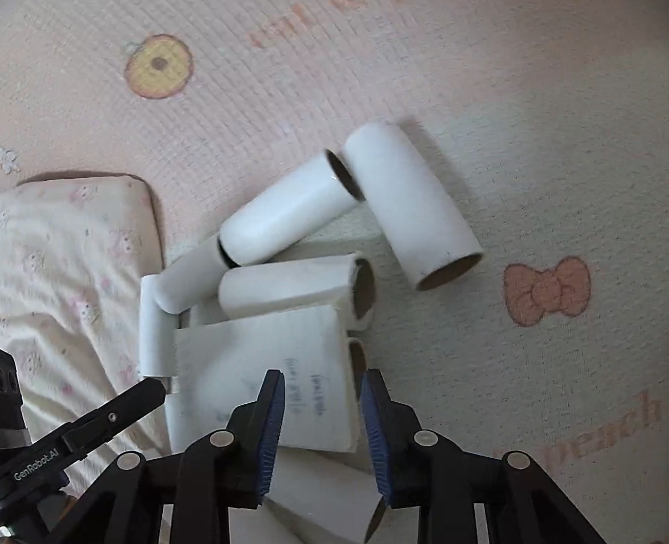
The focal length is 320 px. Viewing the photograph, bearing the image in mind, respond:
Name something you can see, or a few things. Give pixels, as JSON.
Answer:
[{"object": "tubes", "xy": [411, 206]}]

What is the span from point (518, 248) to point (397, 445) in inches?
4.40

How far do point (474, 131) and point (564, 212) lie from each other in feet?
0.230

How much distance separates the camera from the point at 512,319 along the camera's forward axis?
0.131m

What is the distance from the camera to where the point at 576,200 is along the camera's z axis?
0.121 metres

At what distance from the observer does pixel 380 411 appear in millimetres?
89

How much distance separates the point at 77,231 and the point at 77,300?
0.261ft

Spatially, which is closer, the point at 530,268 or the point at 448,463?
the point at 448,463

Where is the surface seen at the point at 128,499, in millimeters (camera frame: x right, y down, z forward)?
(-46, 51, 46)

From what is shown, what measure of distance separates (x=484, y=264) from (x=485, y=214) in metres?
0.026

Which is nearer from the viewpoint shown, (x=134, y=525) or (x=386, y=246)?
(x=134, y=525)

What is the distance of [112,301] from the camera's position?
0.250 metres

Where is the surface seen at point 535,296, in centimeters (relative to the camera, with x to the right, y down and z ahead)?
(9.5, 1.0, 12.7)

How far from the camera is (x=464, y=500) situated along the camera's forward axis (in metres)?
0.052

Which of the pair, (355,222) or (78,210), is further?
(78,210)

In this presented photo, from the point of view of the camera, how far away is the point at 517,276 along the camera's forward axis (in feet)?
0.439

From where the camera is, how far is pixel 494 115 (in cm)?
15.3

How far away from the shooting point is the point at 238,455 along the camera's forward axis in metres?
0.070
